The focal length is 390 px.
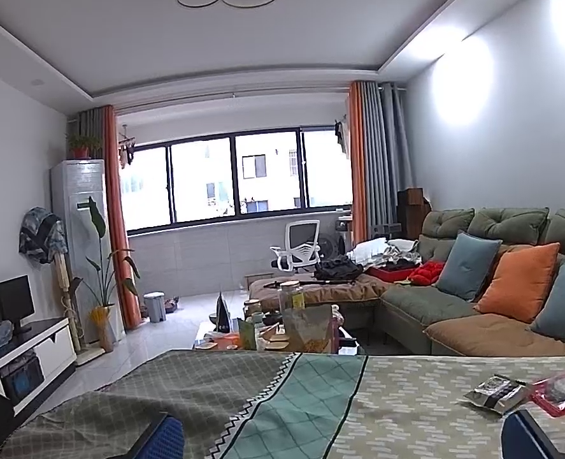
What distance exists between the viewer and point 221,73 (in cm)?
323.4

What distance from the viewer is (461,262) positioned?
1.967 m

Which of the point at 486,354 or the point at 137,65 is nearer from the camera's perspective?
the point at 486,354

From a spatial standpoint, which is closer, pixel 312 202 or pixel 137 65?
pixel 137 65

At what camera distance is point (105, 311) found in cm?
290.8

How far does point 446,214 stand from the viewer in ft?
8.568

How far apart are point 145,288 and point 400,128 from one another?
327.5 centimetres

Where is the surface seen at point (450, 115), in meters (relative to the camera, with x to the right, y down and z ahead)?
(1.282, -0.958, 2.822)

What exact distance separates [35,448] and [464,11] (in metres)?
2.778

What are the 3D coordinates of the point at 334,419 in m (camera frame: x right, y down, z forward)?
(0.040, 0.157, 0.295)

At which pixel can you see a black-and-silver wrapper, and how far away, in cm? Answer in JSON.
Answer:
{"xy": [497, 393], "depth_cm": 27.8}

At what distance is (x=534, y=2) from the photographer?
168.7 cm

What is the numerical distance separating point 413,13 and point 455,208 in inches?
59.79

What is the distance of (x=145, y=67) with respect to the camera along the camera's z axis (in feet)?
9.502

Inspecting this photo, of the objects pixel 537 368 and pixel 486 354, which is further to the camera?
pixel 486 354

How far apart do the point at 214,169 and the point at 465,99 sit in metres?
3.092

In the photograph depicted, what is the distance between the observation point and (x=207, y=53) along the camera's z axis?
284.5 centimetres

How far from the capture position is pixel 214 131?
4735 mm

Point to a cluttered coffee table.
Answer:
(283, 329)
